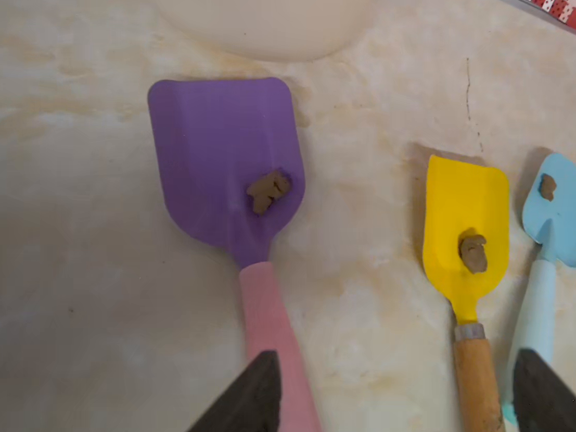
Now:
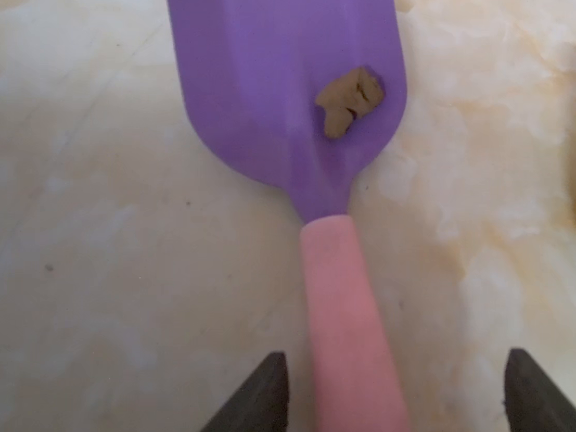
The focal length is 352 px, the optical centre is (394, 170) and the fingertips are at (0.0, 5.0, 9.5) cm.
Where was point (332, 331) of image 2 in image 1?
[260, 329]
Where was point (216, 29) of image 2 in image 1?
[182, 153]
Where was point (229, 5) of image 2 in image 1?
[190, 138]
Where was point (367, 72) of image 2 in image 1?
[280, 173]
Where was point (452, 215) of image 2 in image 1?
[335, 255]
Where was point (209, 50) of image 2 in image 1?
[178, 166]
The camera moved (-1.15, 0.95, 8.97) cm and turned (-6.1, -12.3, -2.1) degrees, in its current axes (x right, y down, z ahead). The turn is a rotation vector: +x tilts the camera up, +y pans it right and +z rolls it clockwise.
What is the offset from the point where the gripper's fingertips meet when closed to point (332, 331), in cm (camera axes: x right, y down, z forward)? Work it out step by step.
Same point in image 1: (260, 329)
Lens distortion: small, but non-square pixels can throw off triangulation
Depth by eye ≈ 9.5 cm
Right of the camera ≈ -1.7 cm
Down from the camera ≈ 4.1 cm
Offset = (right, down, depth) - fingertips = (-1.7, 4.1, 9.5) - (0.0, 5.0, 9.5) = (-1.7, -0.9, 0.0) cm
Between the fingers? yes
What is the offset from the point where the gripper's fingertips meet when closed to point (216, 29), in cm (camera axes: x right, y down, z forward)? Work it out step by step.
Same point in image 1: (182, 153)
Lens distortion: small, but non-square pixels can throw off triangulation
Depth by eye ≈ 11.3 cm
Right of the camera ≈ -5.7 cm
Down from the camera ≈ -4.2 cm
Offset = (right, down, depth) - fingertips = (-5.7, -4.2, 11.3) - (0.0, 5.0, 9.5) = (-5.7, -9.2, 1.8) cm
Between the fingers? no
